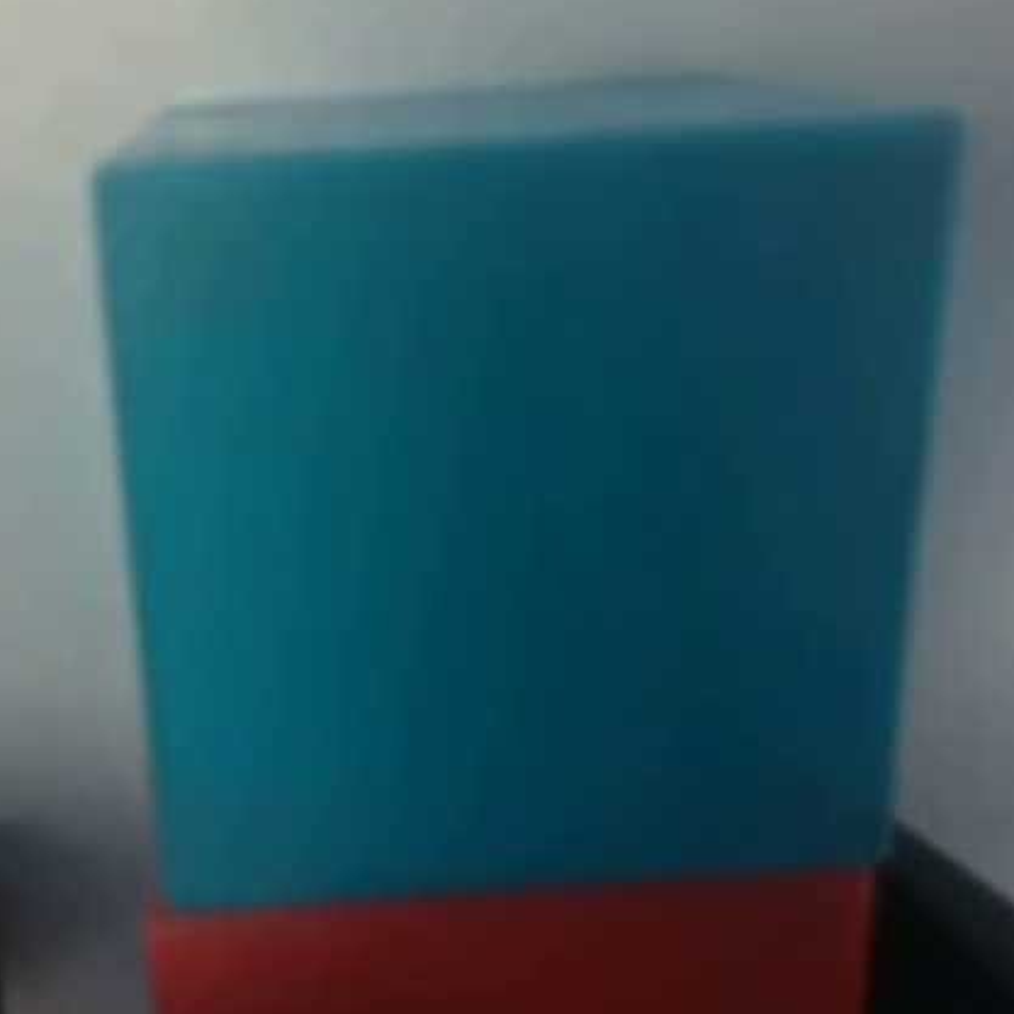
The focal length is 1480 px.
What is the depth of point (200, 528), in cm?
8.1
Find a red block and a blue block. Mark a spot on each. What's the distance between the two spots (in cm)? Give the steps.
Red block: at (696, 995), depth ~ 9.3 cm
Blue block: at (521, 397), depth ~ 7.8 cm
Offset in the image plane ~ 3.8 cm
Depth offset = 9.3 - 7.8 = 1.5 cm
Straight-line distance = sqrt(offset in the image plane**2 + depth offset**2) = sqrt(3.8**2 + 1.5**2) = 4.1 cm
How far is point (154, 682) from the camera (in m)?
0.085
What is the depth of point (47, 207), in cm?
11.6
